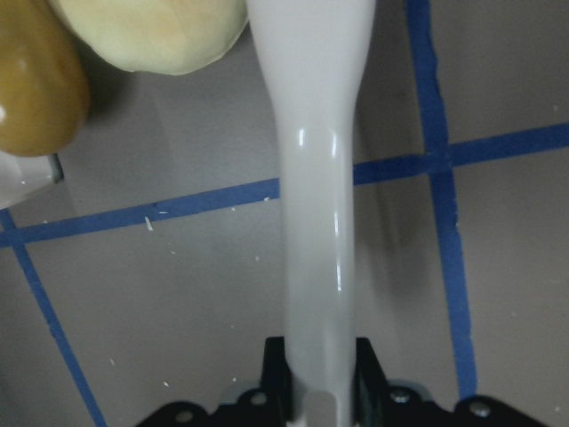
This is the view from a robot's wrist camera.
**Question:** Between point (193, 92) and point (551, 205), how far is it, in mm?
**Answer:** ~164 mm

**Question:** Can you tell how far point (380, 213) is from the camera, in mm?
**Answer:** ~191 mm

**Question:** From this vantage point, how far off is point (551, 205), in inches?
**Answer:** ~6.9 in

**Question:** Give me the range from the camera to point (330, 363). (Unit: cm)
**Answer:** ~13.0 cm

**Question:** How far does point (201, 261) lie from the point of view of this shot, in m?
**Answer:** ~0.221 m

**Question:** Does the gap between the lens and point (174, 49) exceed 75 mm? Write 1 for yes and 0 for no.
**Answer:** 1

